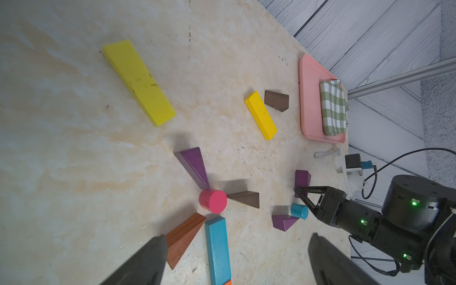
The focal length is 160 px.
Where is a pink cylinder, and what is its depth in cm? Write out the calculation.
Position in the image: (214, 200)
Opposite edges: (199, 198), (226, 203)
Size in the image = √((226 − 199)² + (203 − 198)²) = 27 px
Physical size ≈ 4.0 cm
Distance = focal length × physical size ÷ size in the image = 160 × 4.0 ÷ 27 = 23.7 cm
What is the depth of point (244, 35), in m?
0.31
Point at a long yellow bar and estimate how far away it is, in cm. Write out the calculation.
Position in the image: (140, 82)
Opposite edges: (128, 88), (150, 73)
Size in the image = √((150 − 128)² + (88 − 73)²) = 27 px
Physical size ≈ 3.0 cm
Distance = focal length × physical size ÷ size in the image = 160 × 3.0 ÷ 27 = 17.8 cm
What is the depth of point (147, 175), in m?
0.20
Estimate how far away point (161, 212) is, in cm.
20.2
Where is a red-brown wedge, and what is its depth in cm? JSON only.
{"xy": [187, 234], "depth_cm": 19.4}
